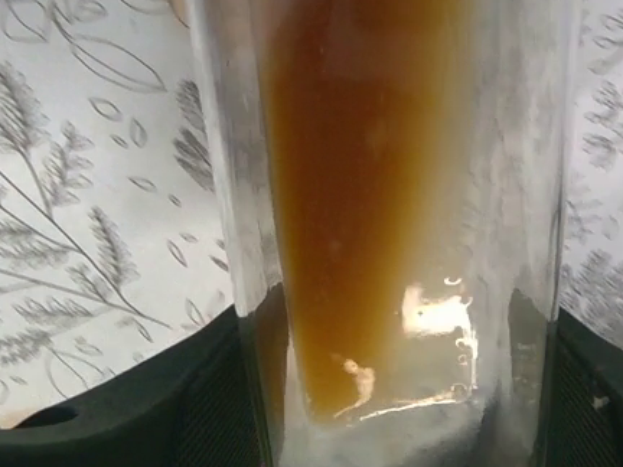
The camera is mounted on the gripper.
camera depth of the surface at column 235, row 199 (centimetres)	17
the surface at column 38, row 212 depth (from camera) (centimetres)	16
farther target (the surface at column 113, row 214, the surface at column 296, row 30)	surface at column 113, row 214
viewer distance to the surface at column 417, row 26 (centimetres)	13
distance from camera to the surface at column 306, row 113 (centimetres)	13
